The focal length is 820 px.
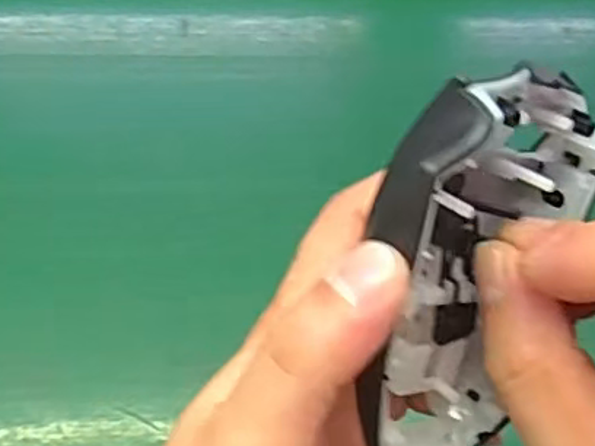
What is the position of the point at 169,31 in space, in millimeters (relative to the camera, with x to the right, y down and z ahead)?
(-92, -138, 580)

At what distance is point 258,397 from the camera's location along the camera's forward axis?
194 mm

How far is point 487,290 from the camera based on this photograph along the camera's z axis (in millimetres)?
219

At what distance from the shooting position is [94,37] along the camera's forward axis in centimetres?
57.1

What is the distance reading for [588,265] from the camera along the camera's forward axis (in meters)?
0.181

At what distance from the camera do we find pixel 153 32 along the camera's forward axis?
57.7cm

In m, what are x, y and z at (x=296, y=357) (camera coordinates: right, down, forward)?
(0.000, 0.031, 0.191)

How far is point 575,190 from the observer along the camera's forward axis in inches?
9.05

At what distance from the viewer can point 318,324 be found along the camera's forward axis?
192 millimetres

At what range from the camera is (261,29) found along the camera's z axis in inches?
23.18

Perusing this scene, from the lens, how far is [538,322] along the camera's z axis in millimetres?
206

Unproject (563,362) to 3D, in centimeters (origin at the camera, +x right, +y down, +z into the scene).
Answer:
(6.5, 3.4, 20.5)
